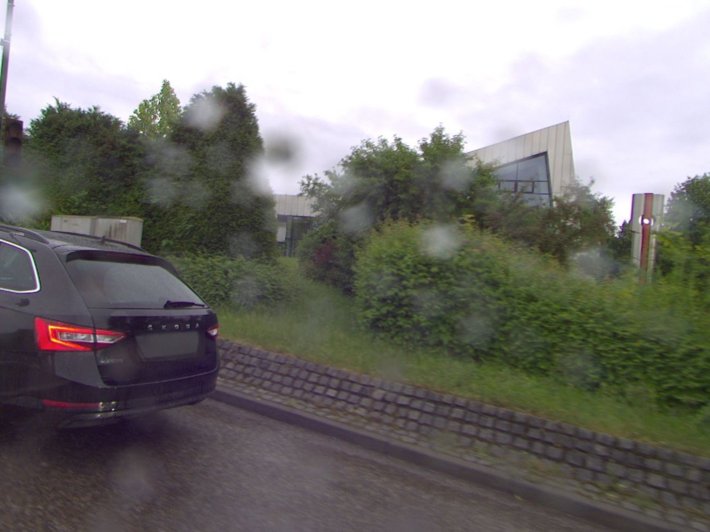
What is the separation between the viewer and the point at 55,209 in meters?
10.4

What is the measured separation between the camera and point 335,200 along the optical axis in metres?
15.4

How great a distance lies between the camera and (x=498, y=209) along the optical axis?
11381 mm

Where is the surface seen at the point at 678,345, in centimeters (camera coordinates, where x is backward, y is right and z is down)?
(-606, 340, 81)

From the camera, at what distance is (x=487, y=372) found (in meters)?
6.40

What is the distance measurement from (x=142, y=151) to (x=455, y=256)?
273 inches

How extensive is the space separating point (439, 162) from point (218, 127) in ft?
15.3

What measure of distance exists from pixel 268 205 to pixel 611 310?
5.94m

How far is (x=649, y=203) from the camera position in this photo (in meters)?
44.3

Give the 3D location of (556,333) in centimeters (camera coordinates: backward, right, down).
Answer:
(-673, 241, 78)

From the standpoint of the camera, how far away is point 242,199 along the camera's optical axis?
31.4 ft

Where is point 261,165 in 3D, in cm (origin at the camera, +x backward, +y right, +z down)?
(-1026, -184, -188)

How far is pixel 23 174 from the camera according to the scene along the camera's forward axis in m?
10.9

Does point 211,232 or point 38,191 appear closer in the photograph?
point 211,232

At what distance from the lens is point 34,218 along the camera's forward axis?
10.7 m

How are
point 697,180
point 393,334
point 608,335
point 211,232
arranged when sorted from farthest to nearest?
1. point 697,180
2. point 211,232
3. point 393,334
4. point 608,335

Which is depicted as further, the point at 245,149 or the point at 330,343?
the point at 245,149

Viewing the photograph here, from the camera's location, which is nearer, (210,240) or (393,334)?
(393,334)

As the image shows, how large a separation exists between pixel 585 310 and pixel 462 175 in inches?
208

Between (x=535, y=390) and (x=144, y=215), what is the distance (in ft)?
25.0

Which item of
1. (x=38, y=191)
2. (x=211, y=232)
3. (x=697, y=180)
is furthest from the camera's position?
(x=697, y=180)

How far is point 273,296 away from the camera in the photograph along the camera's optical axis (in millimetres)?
9156

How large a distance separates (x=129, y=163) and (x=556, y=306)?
27.0ft
